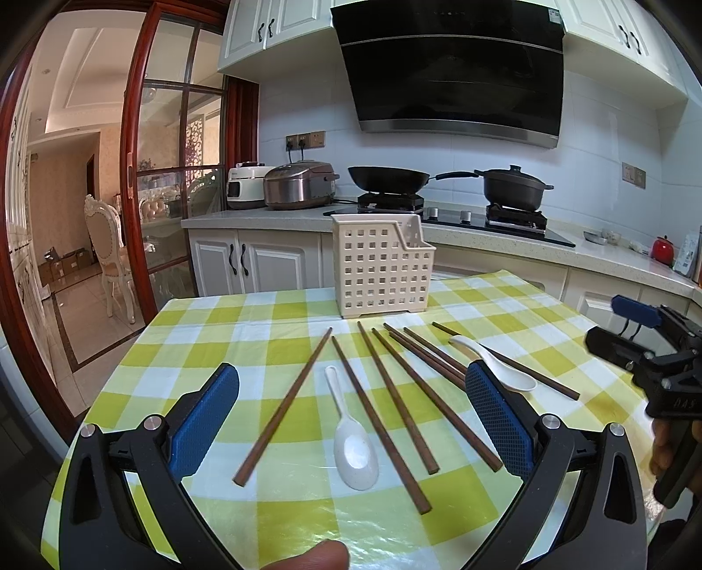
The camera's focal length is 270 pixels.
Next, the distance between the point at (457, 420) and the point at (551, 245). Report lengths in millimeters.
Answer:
583 mm
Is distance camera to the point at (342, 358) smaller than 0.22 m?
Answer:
no
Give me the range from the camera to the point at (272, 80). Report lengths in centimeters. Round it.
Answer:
124 cm
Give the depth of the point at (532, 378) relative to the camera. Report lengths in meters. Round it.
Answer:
0.26 m
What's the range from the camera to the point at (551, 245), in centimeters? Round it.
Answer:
55 cm
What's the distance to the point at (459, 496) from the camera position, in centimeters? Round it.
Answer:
14 cm
